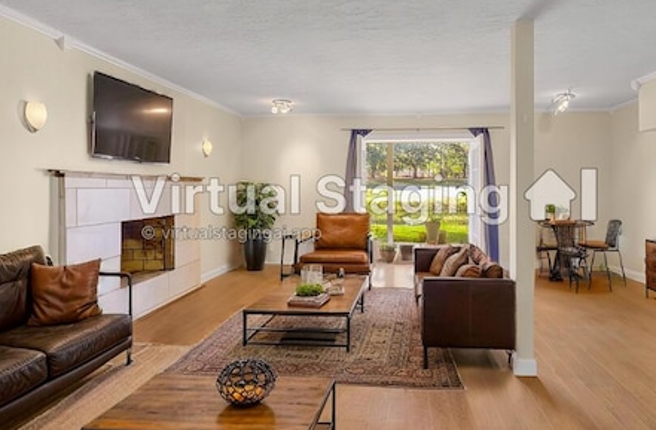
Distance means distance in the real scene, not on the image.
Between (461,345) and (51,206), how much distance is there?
339 centimetres

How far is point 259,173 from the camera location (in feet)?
25.5

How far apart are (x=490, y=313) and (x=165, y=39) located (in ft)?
11.2

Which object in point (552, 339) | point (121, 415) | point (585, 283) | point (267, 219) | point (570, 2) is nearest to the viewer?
point (121, 415)

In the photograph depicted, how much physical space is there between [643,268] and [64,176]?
6.85 meters

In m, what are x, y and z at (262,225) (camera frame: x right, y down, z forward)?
(-1.00, 0.15, 7.36)

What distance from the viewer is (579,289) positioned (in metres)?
5.73

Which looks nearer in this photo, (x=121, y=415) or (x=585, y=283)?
(x=121, y=415)

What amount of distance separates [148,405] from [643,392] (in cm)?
292

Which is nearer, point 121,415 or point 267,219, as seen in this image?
point 121,415

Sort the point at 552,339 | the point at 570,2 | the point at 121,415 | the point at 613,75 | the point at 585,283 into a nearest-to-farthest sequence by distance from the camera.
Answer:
the point at 121,415
the point at 570,2
the point at 552,339
the point at 613,75
the point at 585,283

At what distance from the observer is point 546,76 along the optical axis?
488 cm

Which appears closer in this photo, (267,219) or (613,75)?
(613,75)

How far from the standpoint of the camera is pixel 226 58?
14.8 feet

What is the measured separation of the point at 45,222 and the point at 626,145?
23.1ft

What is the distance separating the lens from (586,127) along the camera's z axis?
6778mm

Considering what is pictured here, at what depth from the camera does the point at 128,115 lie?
185 inches

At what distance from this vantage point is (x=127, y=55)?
4.50 metres

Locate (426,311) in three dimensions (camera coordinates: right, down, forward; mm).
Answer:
(729, 706, 3370)

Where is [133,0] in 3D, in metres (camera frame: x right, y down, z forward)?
(-1.29, -1.43, 3.15)

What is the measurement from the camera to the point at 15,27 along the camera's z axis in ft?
11.5

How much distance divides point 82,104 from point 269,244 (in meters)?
3.99

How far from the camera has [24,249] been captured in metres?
3.51
